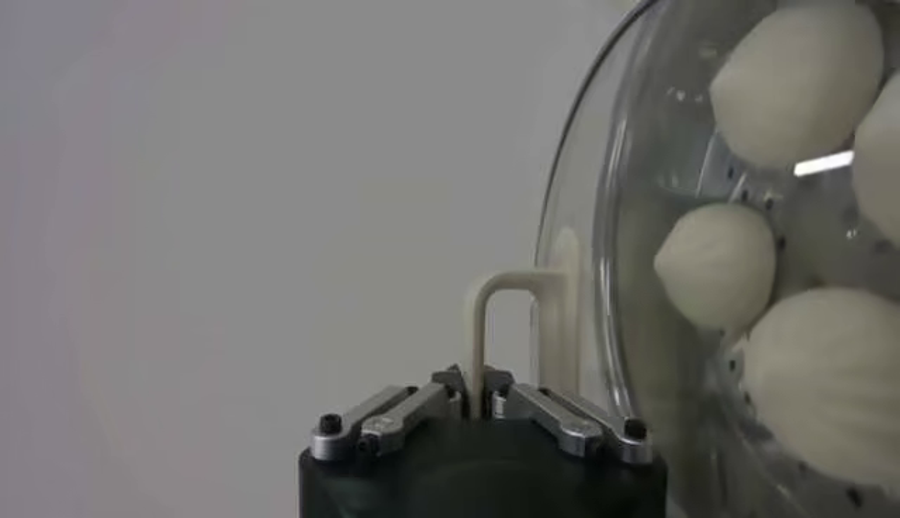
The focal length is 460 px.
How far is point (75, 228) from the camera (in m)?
0.51
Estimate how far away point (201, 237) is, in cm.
51.9
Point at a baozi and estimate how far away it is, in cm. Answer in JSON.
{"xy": [719, 266], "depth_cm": 23.9}
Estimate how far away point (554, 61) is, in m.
0.55
